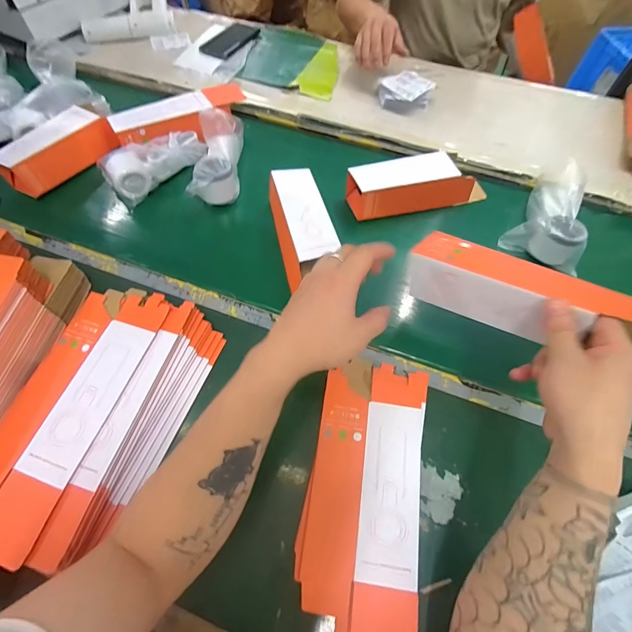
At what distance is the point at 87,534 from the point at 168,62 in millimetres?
893

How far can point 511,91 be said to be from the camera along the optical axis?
0.763 m

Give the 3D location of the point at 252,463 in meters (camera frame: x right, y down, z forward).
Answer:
(-0.054, 0.126, 0.295)

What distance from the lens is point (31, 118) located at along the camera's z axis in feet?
1.939

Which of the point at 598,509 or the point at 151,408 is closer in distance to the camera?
the point at 598,509

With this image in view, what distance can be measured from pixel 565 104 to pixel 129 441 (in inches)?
39.41

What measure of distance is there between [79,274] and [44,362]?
126mm

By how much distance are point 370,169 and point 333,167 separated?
0.406ft

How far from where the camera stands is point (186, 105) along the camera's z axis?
0.637 m

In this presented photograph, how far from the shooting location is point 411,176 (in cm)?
53.8

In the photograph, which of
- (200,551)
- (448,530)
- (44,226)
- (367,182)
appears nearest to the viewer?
(200,551)

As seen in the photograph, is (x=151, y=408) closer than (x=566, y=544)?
No

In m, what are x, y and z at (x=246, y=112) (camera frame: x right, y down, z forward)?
(-0.136, -0.403, 0.680)

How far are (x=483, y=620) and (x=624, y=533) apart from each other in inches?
6.78

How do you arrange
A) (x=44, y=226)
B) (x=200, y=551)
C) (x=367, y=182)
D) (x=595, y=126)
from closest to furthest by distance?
(x=200, y=551)
(x=367, y=182)
(x=44, y=226)
(x=595, y=126)

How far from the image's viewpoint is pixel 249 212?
662mm

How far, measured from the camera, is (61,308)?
44.4 cm

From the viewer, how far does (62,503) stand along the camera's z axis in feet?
1.090

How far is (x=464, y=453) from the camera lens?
400 mm

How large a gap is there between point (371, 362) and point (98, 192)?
0.563 m

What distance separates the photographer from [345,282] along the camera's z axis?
283 millimetres

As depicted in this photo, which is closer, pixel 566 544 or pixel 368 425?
pixel 566 544

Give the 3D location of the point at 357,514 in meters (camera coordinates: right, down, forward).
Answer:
(0.043, 0.207, 0.359)
